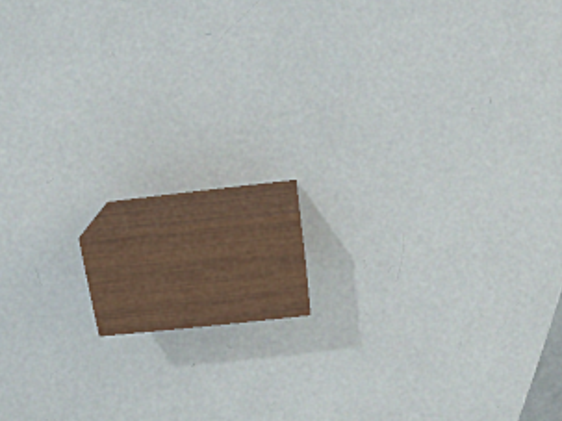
Euclidean distance the block at (197,258) to pixel (292,310): 3.3 centimeters
the block at (197,258) camera distance: 23.5 centimeters
pixel (516,362) depth estimate: 29.2 centimeters
